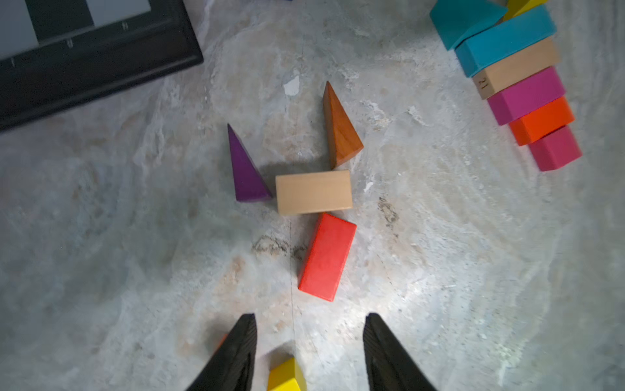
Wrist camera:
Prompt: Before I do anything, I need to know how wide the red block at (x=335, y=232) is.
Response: About 0.031 meters across.

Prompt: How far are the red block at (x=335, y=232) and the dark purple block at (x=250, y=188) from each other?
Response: About 0.074 meters, straight-line.

